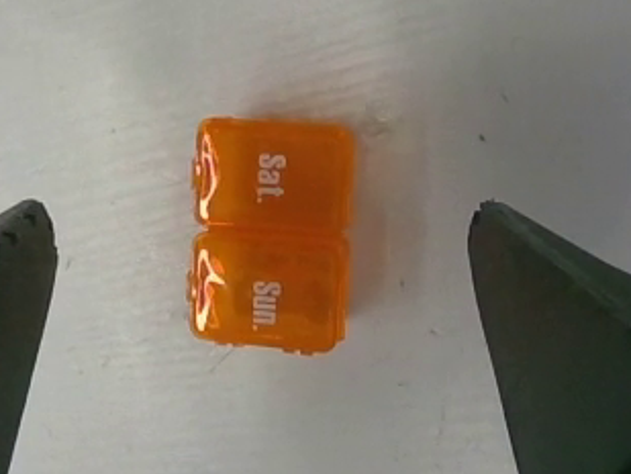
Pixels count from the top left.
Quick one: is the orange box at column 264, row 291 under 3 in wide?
yes
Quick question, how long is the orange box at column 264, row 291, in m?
0.04
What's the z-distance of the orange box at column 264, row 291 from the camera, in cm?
20
